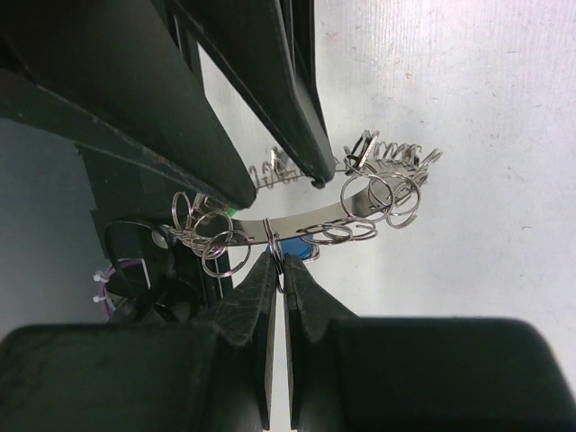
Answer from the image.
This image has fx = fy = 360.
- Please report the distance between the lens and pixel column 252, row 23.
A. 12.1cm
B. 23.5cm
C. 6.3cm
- C
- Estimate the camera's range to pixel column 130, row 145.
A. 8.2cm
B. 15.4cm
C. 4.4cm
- A
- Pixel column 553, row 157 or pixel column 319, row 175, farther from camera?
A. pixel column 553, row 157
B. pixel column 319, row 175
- A
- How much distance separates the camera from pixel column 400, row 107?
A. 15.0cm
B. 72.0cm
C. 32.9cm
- C
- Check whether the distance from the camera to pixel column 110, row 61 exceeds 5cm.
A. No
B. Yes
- B
